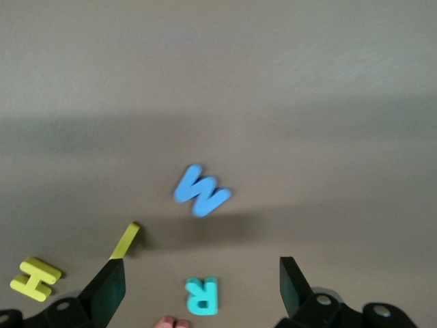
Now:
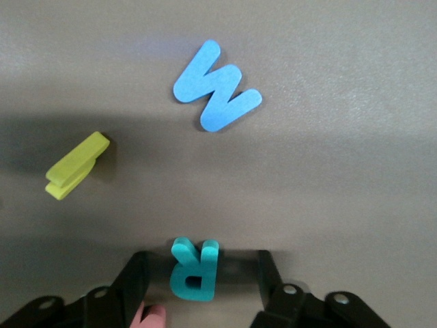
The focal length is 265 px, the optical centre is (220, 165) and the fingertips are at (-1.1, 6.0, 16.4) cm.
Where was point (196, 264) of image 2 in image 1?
[203, 293]
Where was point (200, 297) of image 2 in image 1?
[209, 312]
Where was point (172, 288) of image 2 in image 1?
[190, 309]
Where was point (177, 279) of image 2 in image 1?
[192, 303]
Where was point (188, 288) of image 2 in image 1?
[200, 308]
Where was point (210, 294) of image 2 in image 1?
[215, 310]
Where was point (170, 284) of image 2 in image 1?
[188, 307]
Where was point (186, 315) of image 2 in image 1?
[201, 324]
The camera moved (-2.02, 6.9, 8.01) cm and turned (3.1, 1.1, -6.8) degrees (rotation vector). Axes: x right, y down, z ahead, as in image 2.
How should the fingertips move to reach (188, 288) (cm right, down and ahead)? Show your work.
Same point in image 1: (200, 308)
Lens distortion: small
Without the rotation = (200, 308) rotated by (-3.1, -1.1, 6.8) degrees = (176, 324)
Shift in y = 324 - 288 = 36 px
Pixels from centre = 324 - 165 = 159 px
Depth = (focal length * move down - pixels from centre * move ahead) / shift = (265 * 6.9 - 159 * 8.01) / 36 = (1828.5 - 1273.59) / 36 = 554.91 / 36 = 15.4 cm
Right of the camera = (x - centre x) * depth / focal length = (188 - 220) * 15.4 / 265 = -1.9 cm
Down from the camera = (y - centre y) * depth / focal length = (288 - 165) * 15.4 / 265 = 7.1 cm
Offset = (right, down, depth) - fingertips = (-1.9, 7.1, 15.4) - (-1.1, 6.0, 16.4) = (-0.8, 1.1, -1.0) cm
Between the fingers? maybe
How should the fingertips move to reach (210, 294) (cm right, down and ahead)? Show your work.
Same point in image 1: (215, 310)
Lens distortion: small, but the point shifts too little to triangulate reliably
Depth by eye ~ 14.7 cm
Right of the camera = (x - centre x) * depth / focal length = (210 - 220) * 14.7 / 265 = -0.6 cm
Down from the camera = (y - centre y) * depth / focal length = (294 - 165) * 14.7 / 265 = 7.2 cm
Offset = (right, down, depth) - fingertips = (-0.6, 7.2, 14.7) - (-1.1, 6.0, 16.4) = (0.5, 1.2, -1.7) cm
Between the fingers? maybe
